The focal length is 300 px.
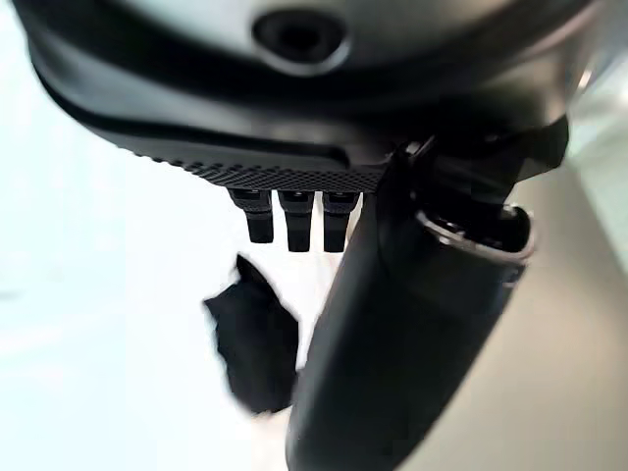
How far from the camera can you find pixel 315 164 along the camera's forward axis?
6.8 cm

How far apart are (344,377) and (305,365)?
20mm

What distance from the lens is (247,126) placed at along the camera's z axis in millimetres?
54

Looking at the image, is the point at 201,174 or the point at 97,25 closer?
the point at 97,25

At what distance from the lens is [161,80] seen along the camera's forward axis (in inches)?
1.87

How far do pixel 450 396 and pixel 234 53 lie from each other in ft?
0.254

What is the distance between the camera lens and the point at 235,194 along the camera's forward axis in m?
0.125

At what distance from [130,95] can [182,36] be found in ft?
0.043

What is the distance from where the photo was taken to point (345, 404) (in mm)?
69

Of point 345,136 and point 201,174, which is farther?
point 201,174

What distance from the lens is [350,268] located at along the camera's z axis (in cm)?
6.8

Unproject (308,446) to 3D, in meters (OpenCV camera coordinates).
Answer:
(-0.005, 0.053, 0.080)

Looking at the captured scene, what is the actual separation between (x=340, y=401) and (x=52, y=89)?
3.26 inches

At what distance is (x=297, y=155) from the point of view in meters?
0.063

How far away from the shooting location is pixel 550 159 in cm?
6.0

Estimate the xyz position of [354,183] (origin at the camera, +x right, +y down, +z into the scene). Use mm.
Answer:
(8, -19, 88)

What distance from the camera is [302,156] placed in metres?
0.064

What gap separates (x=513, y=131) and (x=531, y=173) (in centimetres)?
1.0

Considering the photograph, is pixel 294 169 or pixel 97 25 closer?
pixel 97 25

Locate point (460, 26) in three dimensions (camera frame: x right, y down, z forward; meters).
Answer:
(0.019, -0.033, 0.044)
